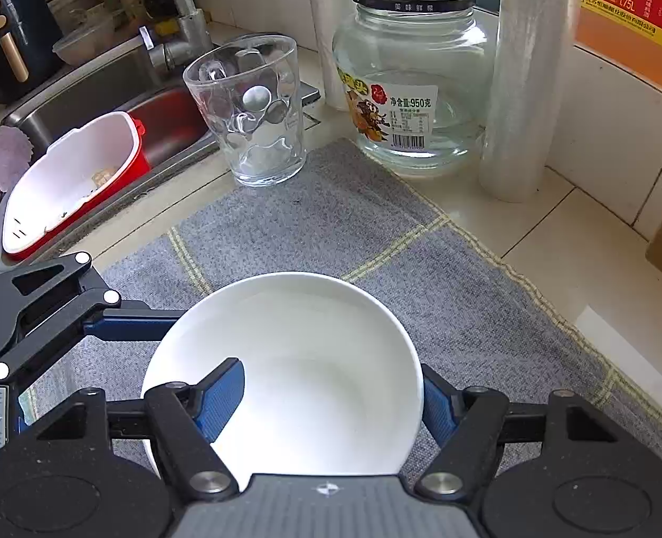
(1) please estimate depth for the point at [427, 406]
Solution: I'd say 4.4 inches.
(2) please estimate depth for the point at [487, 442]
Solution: I'd say 2.7 inches.
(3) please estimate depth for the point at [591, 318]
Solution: I'd say 7.7 inches.
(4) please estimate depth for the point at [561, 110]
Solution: I'd say 9.2 inches.
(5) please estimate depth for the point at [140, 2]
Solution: I'd say 26.4 inches.
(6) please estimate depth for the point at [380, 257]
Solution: I'd say 9.3 inches.
